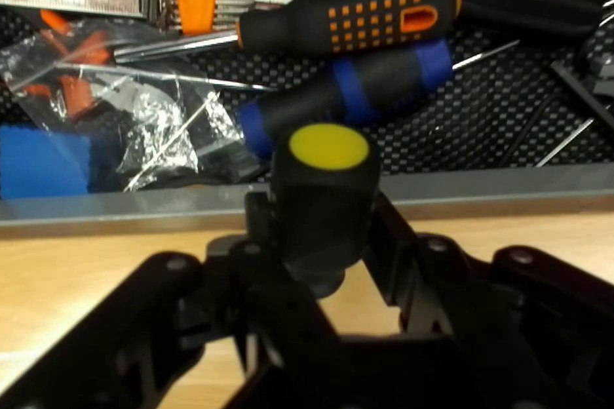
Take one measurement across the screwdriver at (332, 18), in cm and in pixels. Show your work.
Real span ~ 18.2 cm
Opposite edges: (114, 51), (461, 0)
Apparent span = sqrt((461 - 114)**2 + (51 - 0)**2) = 351 px
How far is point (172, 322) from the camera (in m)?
0.111
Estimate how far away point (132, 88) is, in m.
0.283
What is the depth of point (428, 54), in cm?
23.9
